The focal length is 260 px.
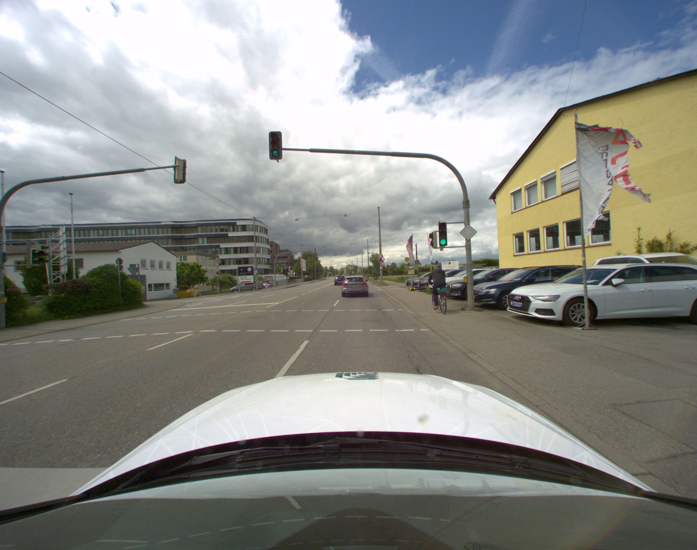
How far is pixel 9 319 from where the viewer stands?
1019 centimetres

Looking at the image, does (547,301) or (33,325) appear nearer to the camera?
(547,301)

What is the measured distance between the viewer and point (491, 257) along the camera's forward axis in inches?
1664

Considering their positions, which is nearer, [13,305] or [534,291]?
[534,291]

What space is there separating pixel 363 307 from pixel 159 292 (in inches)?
1594

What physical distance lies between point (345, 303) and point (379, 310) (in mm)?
3120

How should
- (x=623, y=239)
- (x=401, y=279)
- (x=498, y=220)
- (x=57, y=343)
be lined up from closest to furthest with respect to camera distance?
(x=57, y=343) < (x=623, y=239) < (x=498, y=220) < (x=401, y=279)

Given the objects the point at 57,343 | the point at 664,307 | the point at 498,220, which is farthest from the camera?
the point at 498,220

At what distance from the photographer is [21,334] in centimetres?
901

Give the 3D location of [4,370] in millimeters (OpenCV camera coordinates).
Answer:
(-6484, 1777, 4846)

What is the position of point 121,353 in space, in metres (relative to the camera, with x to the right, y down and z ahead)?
(-4.81, 1.65, 5.41)

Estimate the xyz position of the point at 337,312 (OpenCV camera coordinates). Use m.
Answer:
(-0.67, 1.60, 10.84)

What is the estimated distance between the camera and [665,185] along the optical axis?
10.9 meters

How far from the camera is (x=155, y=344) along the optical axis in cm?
610

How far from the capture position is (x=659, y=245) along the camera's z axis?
36.5ft

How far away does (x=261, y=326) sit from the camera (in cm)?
811

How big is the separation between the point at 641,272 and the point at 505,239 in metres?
15.0

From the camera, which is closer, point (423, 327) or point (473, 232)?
point (423, 327)

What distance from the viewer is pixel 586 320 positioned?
593 centimetres

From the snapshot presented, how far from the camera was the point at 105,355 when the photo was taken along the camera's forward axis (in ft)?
17.5

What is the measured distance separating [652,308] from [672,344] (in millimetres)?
2289

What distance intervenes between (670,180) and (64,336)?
23.3m

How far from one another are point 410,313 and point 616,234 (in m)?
11.8
